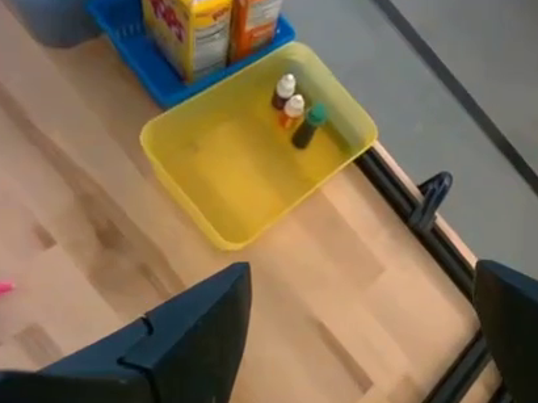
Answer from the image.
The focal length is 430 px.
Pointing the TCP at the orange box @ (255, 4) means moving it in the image up.
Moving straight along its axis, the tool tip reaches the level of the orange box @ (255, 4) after 0.29 metres.
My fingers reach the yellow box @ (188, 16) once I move 0.12 metres left, 0.08 metres up and 0.26 metres forward.
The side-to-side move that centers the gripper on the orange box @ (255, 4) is 0.07 metres left.
